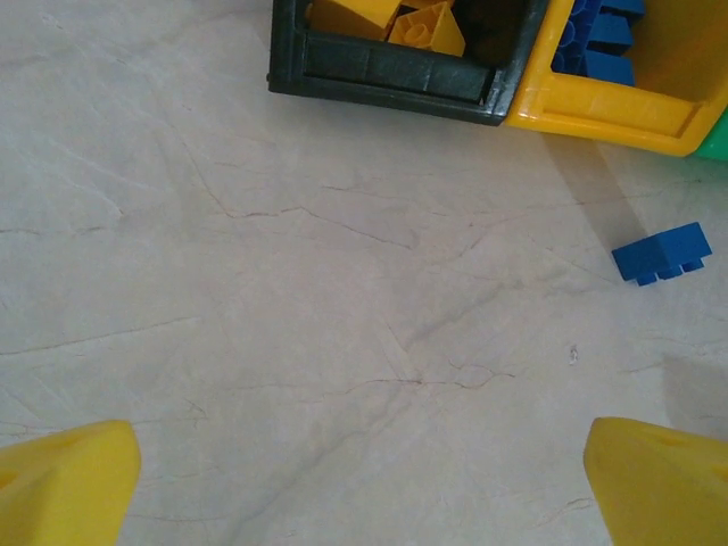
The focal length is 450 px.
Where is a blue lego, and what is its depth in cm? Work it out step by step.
Location: (673, 253)
Endpoints: (655, 234), (670, 278)
Apparent size = sqrt((670 - 655)^2 + (278 - 234)^2) = 46 px
Real size ≈ 2.5 cm
Depth = focal length * real size / apparent size = 450 * 2.5 / 46 = 24.5 cm
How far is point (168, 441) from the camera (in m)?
0.185
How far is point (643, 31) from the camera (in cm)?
28.8
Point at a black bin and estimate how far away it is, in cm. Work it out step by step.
Location: (471, 88)
Endpoints: (270, 62), (527, 62)
Apparent size = 527 - 270 = 257 px
Real size ≈ 12.0 cm
Depth = focal length * real size / apparent size = 450 * 12.0 / 257 = 21.0 cm
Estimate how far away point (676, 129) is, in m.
0.244
